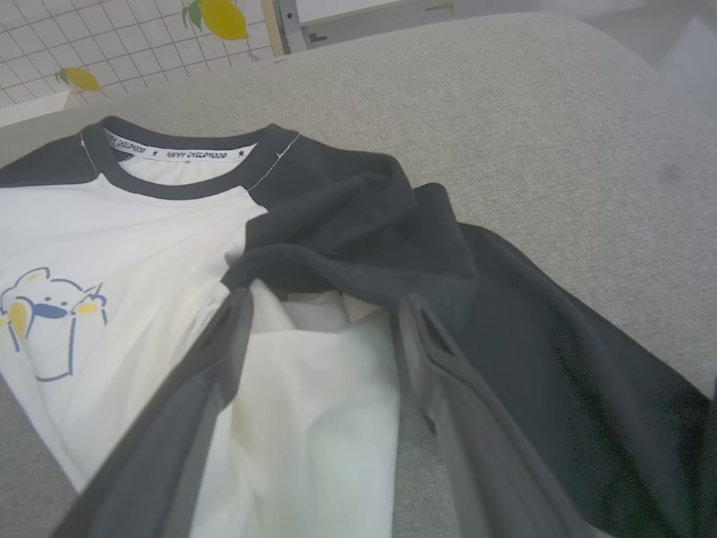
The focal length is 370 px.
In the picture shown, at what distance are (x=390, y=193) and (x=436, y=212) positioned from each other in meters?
0.03

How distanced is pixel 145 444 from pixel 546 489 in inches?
2.53

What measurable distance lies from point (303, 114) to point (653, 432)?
0.900 feet

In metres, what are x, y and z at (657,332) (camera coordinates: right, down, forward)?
(0.148, 0.031, 0.198)

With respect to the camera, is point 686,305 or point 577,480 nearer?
point 577,480

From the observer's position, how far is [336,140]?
0.26m

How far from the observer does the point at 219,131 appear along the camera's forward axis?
273 mm

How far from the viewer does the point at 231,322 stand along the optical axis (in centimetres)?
8.7

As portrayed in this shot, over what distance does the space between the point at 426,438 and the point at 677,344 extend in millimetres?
135

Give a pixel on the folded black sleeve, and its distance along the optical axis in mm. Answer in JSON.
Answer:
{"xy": [506, 314], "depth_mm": 191}

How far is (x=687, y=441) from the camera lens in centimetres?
17.0

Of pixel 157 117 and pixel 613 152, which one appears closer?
pixel 613 152

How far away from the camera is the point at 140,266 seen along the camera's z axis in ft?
0.59

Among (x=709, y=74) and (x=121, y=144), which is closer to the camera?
(x=121, y=144)

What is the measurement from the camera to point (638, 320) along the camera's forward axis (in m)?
0.20

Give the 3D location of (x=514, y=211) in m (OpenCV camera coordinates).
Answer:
(0.092, -0.034, 0.230)

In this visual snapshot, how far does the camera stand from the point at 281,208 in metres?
0.19

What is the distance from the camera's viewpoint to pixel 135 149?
0.26 meters
